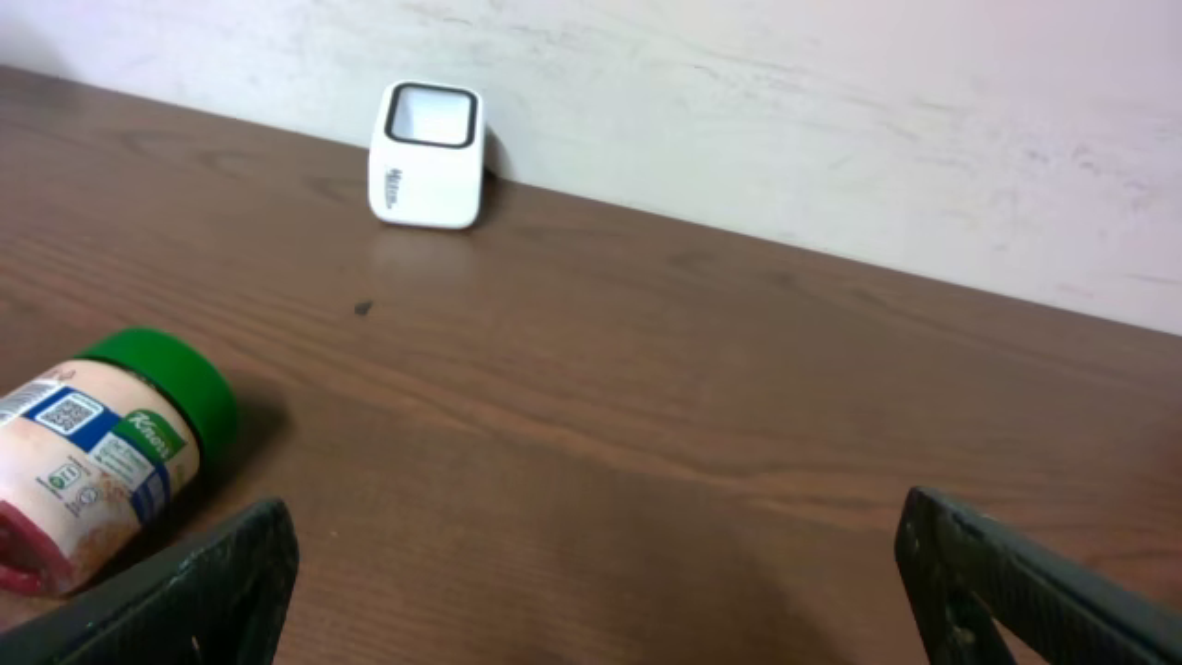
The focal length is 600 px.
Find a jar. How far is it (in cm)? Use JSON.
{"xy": [100, 471], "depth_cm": 20.1}
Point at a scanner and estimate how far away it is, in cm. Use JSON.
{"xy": [427, 154], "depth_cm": 46.7}
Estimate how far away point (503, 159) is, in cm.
59.3
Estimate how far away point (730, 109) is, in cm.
52.6
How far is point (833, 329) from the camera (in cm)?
46.2
